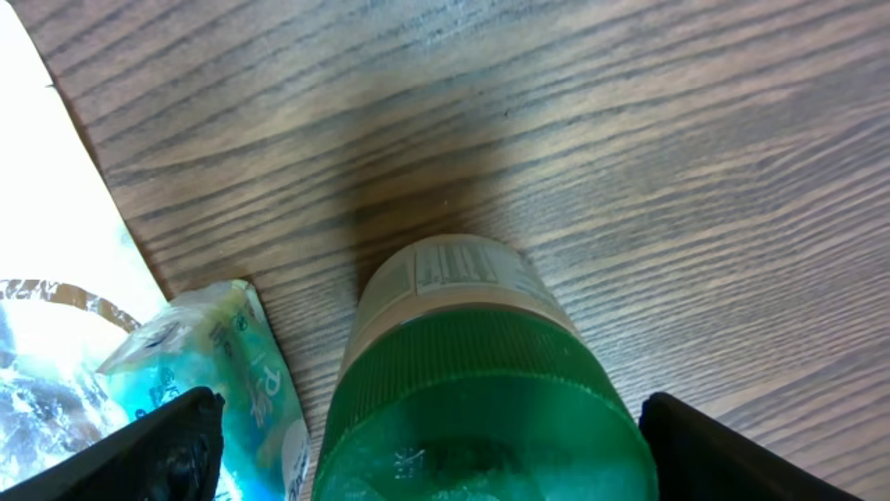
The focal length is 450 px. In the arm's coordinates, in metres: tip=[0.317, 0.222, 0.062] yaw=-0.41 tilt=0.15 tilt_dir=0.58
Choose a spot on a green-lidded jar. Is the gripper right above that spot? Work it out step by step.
Green-lidded jar: at (477, 415)
Going straight down, the gripper lands at: (426, 289)
Offset right in the picture ≈ 0.004 m
Offset up in the picture ≈ 0.016 m (measured in the arm's xy plane; from this camera angle, the point appears below the landing spot)
Picture right, in the arm's axes = (cos(yaw), sin(yaw)) = (cos(-0.41), sin(-0.41)) = (0.917, -0.399)
Picture up, in the arm's axes = (-sin(yaw), cos(yaw)) = (0.399, 0.917)
Move = offset right · picture right + offset up · picture up = 0.004 · (0.917, -0.399) + 0.016 · (0.399, 0.917) = (0.010, 0.013) m
Goal = tip + move = (0.317, 0.222) + (0.010, 0.013) = (0.327, 0.235) m
Distance to move = √(0.010² + 0.013²) = 0.016 m
Lined up (within 0.02 m)? 0.016 < 0.02, so yes
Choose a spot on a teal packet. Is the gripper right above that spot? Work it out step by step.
Teal packet: at (205, 345)
Going straight down, the gripper lands at: (426, 289)
Offset right in the picture ≈ -0.059 m
Offset up in the picture ≈ 0.001 m
Picture right, in the arm's axes = (cos(yaw), sin(yaw)) = (cos(-0.41), sin(-0.41)) = (0.917, -0.399)
Picture up, in the arm's axes = (-sin(yaw), cos(yaw)) = (0.399, 0.917)
Move = offset right · picture right + offset up · picture up = -0.059 · (0.917, -0.399) + 0.001 · (0.399, 0.917) = (-0.054, 0.024) m
Goal = tip + move = (0.317, 0.222) + (-0.054, 0.024) = (0.263, 0.246) m
Distance to move = √((-0.054)² + 0.024²) = 0.059 m
Lined up (within 0.02 m)? 0.059 ≥ 0.02, so no
